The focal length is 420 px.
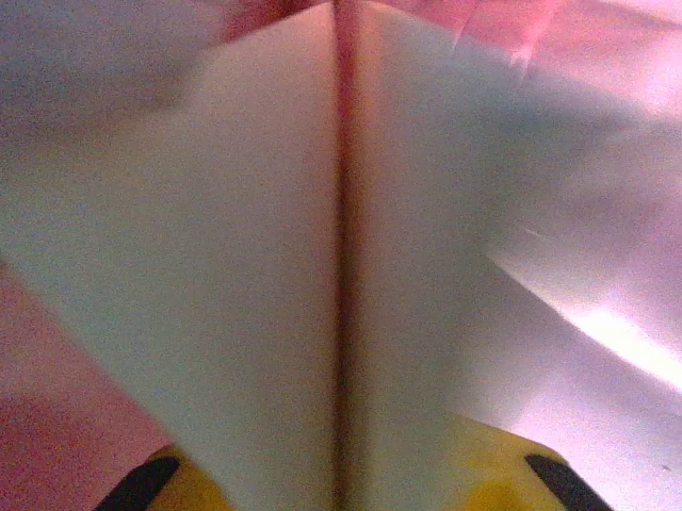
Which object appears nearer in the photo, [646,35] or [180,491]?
[180,491]

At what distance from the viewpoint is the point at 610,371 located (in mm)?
150

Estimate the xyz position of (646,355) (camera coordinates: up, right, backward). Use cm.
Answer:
(-3.2, 10.3, -14.0)

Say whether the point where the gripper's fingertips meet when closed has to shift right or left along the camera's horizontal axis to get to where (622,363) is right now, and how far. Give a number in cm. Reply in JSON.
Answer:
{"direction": "right", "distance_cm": 9.8}

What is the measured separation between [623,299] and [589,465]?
0.064 m

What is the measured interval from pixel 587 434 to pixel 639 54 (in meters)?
0.135

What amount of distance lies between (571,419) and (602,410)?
1.3 cm

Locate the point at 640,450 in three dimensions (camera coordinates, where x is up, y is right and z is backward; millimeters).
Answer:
(-66, 102, -142)

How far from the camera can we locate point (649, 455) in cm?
14.0

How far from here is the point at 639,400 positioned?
0.142 metres

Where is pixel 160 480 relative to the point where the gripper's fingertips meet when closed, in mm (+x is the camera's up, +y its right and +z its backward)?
(3, -27, 35)

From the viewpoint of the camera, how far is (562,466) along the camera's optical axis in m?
0.061

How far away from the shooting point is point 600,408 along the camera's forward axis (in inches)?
5.99

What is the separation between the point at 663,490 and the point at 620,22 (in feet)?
0.518

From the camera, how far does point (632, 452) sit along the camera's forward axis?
5.66 inches

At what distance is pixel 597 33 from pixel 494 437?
149mm

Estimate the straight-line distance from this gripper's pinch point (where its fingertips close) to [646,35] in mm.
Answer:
151

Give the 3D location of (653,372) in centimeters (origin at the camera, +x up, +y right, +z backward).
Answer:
(-3.8, 10.4, -13.8)

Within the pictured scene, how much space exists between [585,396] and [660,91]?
109 mm

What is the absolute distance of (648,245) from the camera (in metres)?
0.138

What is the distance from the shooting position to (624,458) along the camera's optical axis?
14.6cm

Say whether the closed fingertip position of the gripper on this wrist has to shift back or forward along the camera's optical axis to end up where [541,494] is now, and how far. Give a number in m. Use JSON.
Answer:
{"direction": "back", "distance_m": 0.039}

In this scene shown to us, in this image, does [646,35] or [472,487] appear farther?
[646,35]

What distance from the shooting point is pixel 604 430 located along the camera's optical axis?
15.1 cm
